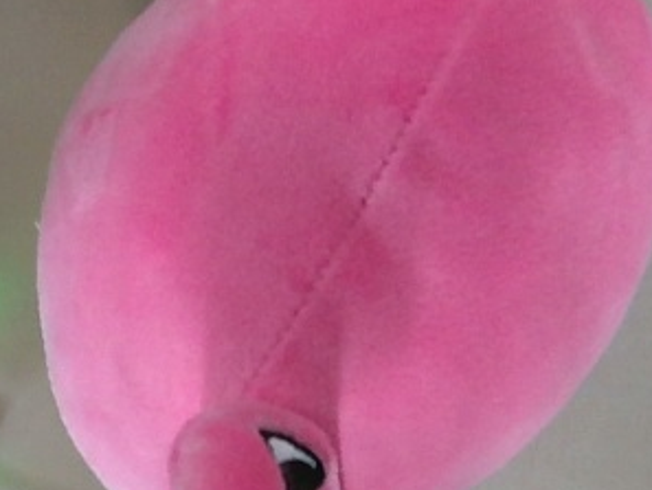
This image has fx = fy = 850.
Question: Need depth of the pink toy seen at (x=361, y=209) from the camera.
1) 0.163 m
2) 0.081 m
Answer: 1

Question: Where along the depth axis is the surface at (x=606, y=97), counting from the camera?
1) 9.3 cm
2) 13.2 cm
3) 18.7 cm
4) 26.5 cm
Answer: 3

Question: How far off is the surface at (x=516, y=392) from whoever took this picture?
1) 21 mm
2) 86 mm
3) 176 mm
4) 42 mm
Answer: 3

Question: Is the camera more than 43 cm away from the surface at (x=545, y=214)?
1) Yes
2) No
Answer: 2

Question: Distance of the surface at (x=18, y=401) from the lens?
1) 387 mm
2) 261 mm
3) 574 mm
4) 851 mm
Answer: 4

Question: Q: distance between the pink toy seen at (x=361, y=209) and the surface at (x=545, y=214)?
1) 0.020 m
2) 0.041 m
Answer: 2

